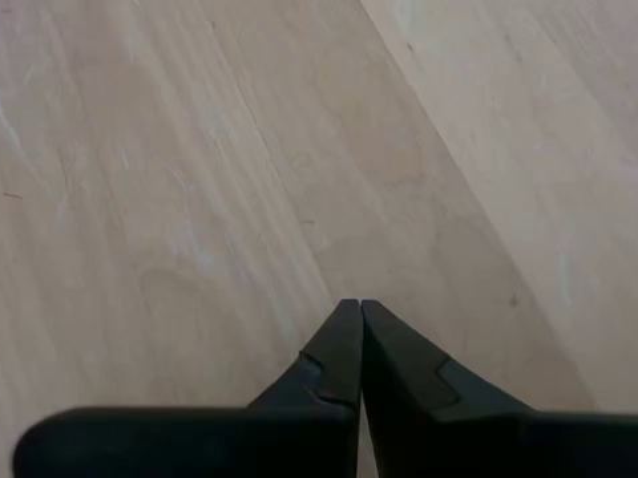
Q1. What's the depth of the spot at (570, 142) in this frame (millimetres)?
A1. 125 mm

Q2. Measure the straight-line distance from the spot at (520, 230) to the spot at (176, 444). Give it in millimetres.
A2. 111 mm

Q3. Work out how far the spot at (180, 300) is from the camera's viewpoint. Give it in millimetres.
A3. 119 mm

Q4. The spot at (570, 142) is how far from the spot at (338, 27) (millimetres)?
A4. 79 mm

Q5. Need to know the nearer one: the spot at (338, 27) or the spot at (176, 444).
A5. The spot at (176, 444)

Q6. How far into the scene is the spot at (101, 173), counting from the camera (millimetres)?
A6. 128 mm

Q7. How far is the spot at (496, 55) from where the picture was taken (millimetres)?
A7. 132 mm

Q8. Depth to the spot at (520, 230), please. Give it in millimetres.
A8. 120 mm

